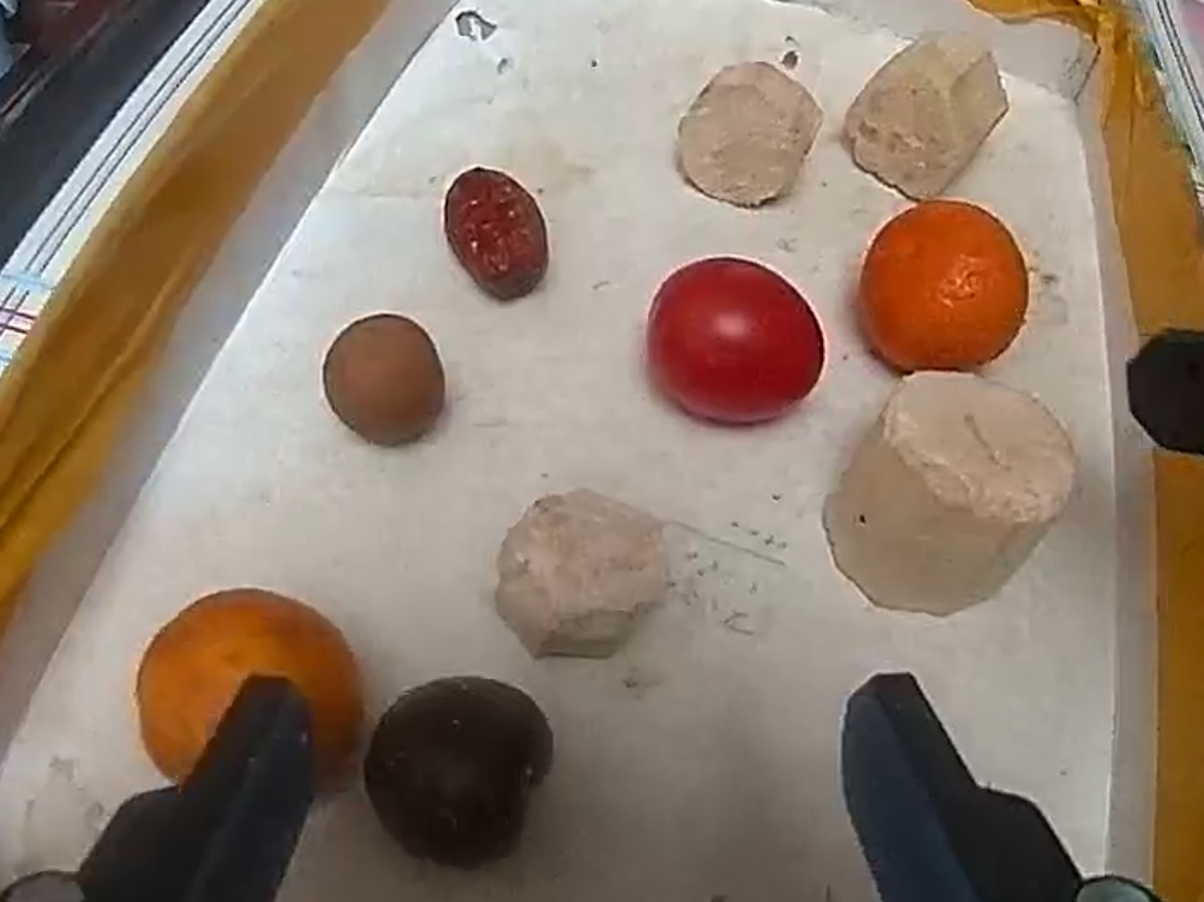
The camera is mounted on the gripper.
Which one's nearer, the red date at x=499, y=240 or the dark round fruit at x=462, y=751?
the dark round fruit
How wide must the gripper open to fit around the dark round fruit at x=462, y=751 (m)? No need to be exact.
~0.02 m
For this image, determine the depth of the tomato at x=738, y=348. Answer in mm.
~182 mm
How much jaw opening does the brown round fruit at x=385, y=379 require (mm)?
~21 mm
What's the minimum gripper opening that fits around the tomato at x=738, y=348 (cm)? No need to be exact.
~3 cm
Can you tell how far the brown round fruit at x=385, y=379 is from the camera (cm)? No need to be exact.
~17 cm
